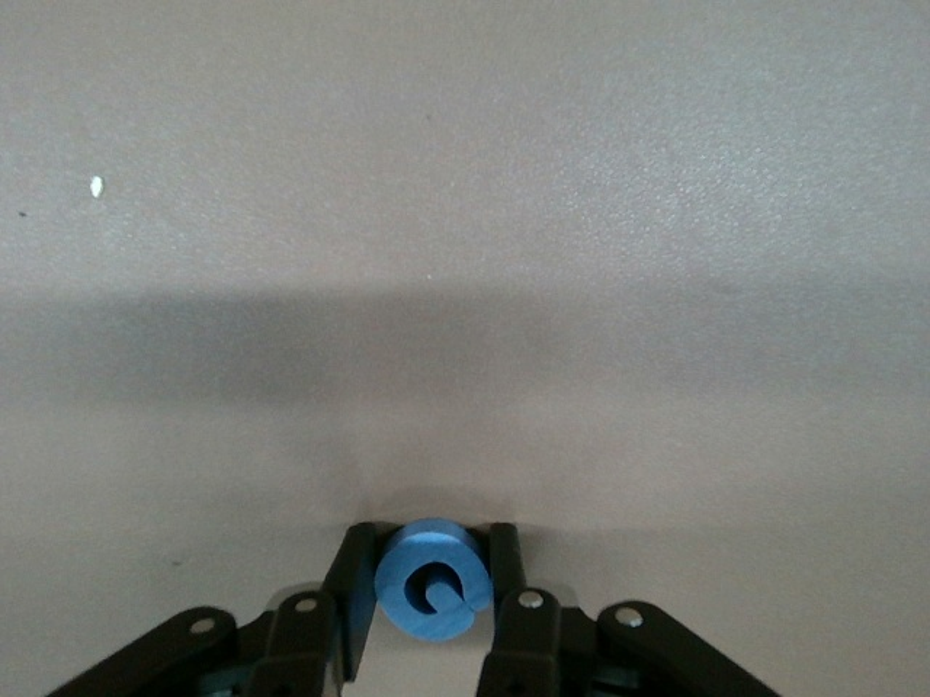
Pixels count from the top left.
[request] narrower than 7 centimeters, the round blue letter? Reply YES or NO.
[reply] YES
